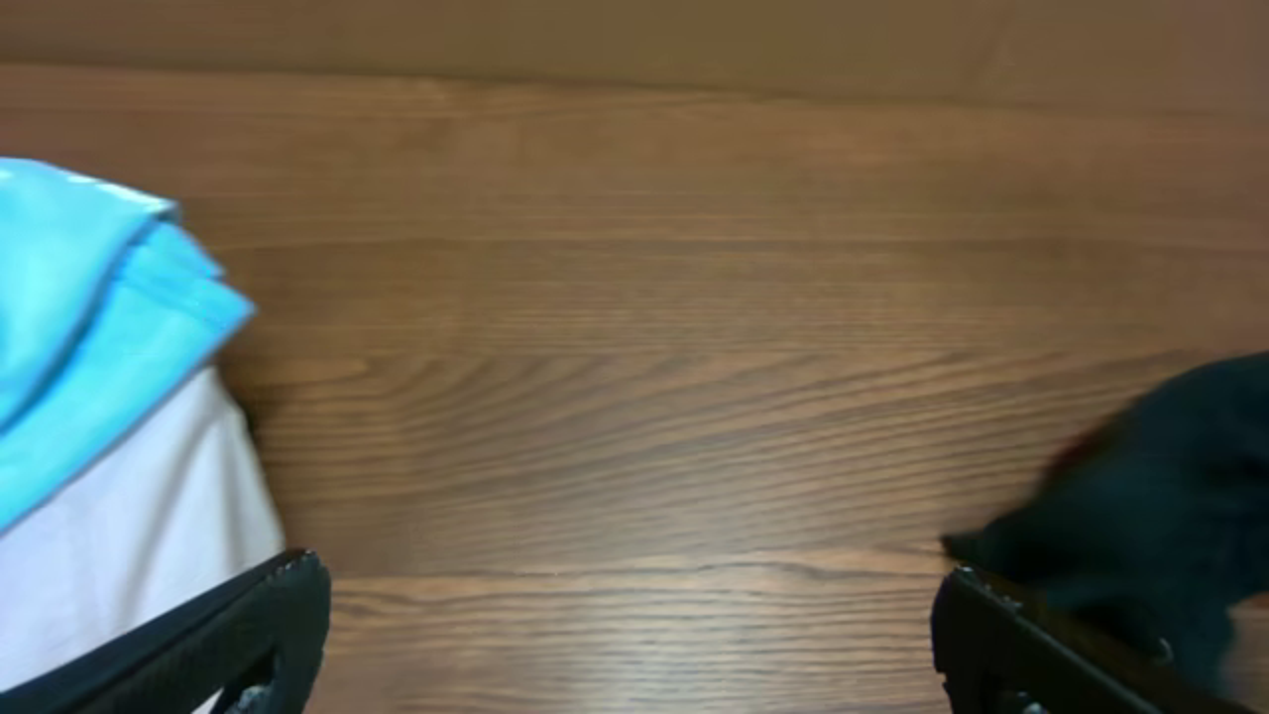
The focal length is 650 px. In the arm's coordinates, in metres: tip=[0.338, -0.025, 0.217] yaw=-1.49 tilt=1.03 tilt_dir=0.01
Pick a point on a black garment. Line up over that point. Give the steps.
Black garment: at (1135, 542)
Where the gripper would land: (573, 706)
Gap right in the picture: about 0.289 m
Gap up in the picture: about 0.078 m
Picture right, in the arm's axes = (cos(yaw), sin(yaw)) = (cos(-1.49), sin(-1.49)) = (0.081, -0.997)
Picture up, in the arm's axes = (-sin(yaw), cos(yaw)) = (0.997, 0.081)
Move = gap right * picture right + gap up * picture up = 0.289 * (0.081, -0.997) + 0.078 * (0.997, 0.081) = (0.101, -0.282) m
Goal = tip + move = (0.338, -0.025) + (0.101, -0.282) = (0.439, -0.307) m
Length of the move = sqrt(0.101^2 + (-0.282)^2) = 0.300 m
Lined up to begin with (within 0.02 m)? 0.300 >= 0.02, so no
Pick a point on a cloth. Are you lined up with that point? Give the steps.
Cloth: at (155, 526)
Where the gripper would land: (573, 706)
Gap right in the picture: about -0.157 m
Gap up in the picture: about 0.048 m
Picture right, in the arm's axes = (cos(yaw), sin(yaw)) = (cos(-1.49), sin(-1.49)) = (0.081, -0.997)
Picture up, in the arm's axes = (-sin(yaw), cos(yaw)) = (0.997, 0.081)
Move = gap right * picture right + gap up * picture up = -0.157 * (0.081, -0.997) + 0.048 * (0.997, 0.081) = (0.035, 0.160) m
Goal = tip + move = (0.338, -0.025) + (0.035, 0.160) = (0.373, 0.135) m
Length of the move = sqrt(0.035^2 + 0.160^2) = 0.164 m
Lined up (within 0.02 m)? 0.164 >= 0.02, so no
